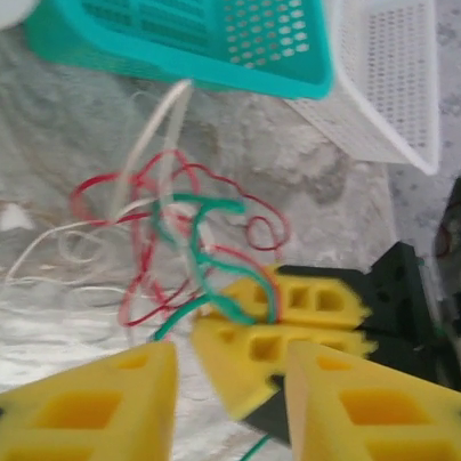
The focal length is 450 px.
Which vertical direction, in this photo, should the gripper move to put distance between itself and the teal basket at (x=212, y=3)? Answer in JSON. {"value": "down"}
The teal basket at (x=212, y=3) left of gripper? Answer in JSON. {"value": true}
